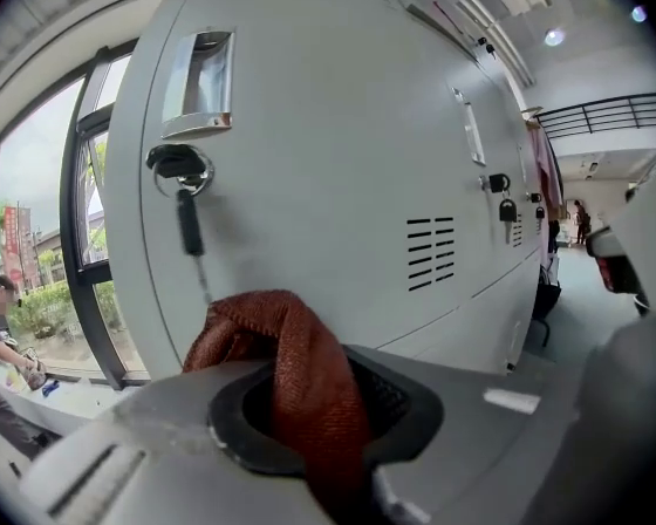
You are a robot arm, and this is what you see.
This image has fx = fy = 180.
Can you measure the rust-red woven cloth @ <294, 354> to the pale grey locker door @ <334, 149>?
Answer: Looks like 12.3 centimeters.
Pick the farther one: the rust-red woven cloth @ <294, 354> or the pale grey locker door @ <334, 149>.
Answer: the pale grey locker door
Tell me how far into the scene the surface at <224, 215> sits, measured from the camera.
Answer: It's 8.8 centimeters away.
Find the distance between the surface at <296, 253> and the camera.
Answer: I'd estimate 10.7 centimeters.
How far back is the surface at <360, 266> relative to the surface at <285, 329>, as seen by the camera?
Answer: About 3.9 centimeters further away.
